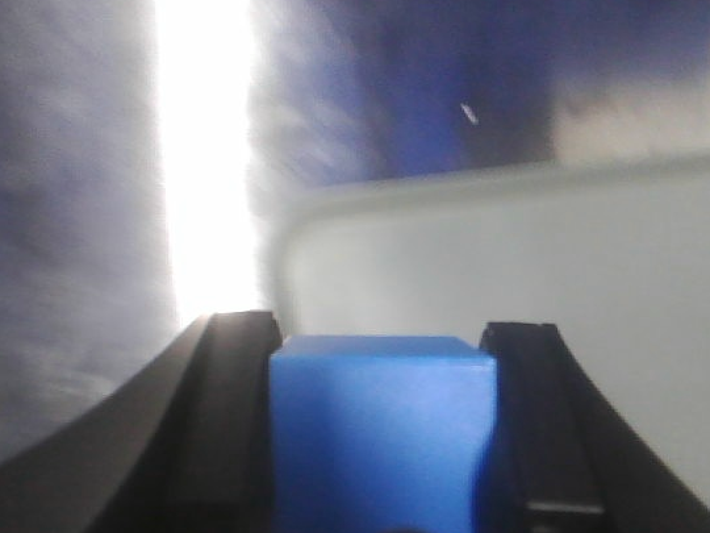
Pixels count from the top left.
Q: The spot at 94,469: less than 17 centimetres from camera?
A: Yes.
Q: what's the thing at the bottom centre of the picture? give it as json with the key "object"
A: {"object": "blue block"}
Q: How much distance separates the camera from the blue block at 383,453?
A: 9.2 centimetres.
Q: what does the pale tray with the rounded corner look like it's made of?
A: it looks like it's made of plastic.
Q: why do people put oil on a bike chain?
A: it cuts down friction and helps stop the chain from rusting.
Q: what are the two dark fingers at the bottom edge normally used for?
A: gripping and holding things
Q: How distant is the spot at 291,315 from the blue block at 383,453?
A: 18.9 centimetres.
